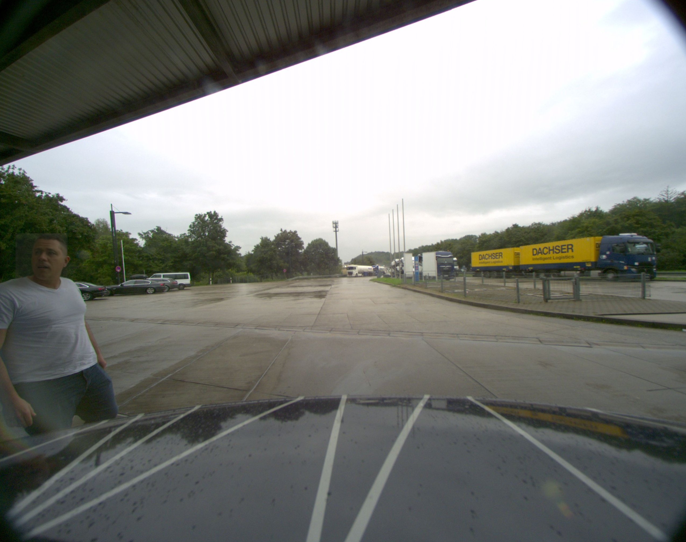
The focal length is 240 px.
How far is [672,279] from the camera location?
756 inches

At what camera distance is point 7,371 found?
4.31ft

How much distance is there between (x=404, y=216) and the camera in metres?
29.1

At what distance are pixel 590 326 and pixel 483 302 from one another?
12.7 feet

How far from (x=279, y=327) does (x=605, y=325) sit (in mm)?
8673

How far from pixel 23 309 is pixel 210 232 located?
154ft

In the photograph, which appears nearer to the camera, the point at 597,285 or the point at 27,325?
the point at 27,325

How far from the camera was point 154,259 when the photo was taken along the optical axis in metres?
39.2

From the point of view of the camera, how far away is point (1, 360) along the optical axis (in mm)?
1294

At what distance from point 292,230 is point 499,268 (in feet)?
150

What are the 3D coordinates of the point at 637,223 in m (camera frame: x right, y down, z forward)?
(41.78, -6.78, 34.50)

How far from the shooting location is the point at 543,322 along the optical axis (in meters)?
7.09

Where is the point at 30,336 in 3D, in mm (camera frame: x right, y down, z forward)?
(-1808, 379, 1409)

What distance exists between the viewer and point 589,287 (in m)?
8.76

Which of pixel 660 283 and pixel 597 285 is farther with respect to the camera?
pixel 660 283

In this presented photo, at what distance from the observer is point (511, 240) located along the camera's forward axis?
165 ft

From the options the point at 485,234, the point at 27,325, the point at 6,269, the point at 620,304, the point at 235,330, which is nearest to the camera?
the point at 6,269

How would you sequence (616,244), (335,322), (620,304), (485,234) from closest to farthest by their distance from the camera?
(335,322)
(620,304)
(616,244)
(485,234)

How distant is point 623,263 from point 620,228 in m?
21.9

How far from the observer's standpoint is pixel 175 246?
139 feet

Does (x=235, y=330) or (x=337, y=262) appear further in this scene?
(x=337, y=262)

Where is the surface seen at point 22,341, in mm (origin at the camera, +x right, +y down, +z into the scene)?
(-1808, 399, 1377)

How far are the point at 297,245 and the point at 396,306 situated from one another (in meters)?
51.2
